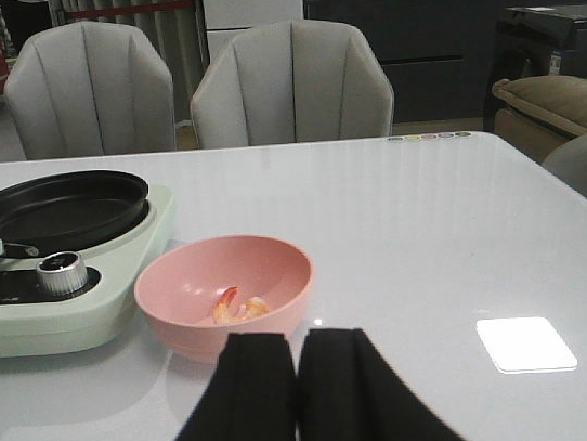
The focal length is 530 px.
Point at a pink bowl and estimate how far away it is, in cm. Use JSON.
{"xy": [180, 287], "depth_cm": 43.5}
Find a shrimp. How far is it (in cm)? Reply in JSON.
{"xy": [255, 307], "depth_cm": 42.9}
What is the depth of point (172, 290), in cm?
42.7
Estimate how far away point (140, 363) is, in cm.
40.3
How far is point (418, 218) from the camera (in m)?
0.603
